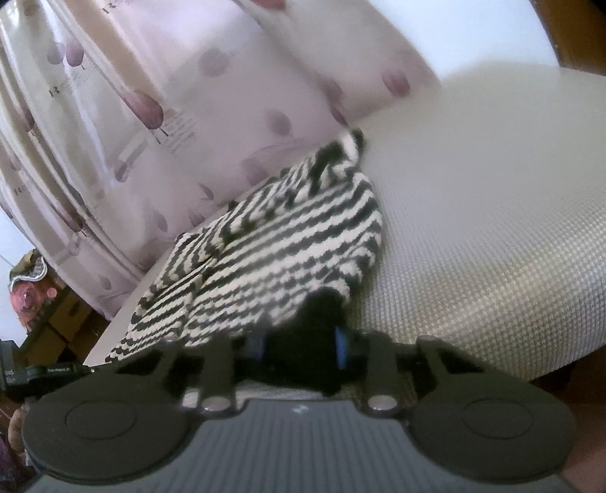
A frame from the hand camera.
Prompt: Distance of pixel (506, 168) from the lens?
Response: 15.8 cm

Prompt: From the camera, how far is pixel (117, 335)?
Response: 48.4 cm

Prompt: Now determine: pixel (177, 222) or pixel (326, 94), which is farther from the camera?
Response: pixel (177, 222)

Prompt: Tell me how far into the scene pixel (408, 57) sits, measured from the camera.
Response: 48.3 cm

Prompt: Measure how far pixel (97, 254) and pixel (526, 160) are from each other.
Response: 126.7 cm

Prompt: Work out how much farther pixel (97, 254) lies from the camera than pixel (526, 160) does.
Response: 77.6 cm

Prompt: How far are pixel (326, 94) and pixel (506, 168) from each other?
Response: 50.9 cm

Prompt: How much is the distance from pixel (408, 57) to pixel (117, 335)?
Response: 87.4 cm

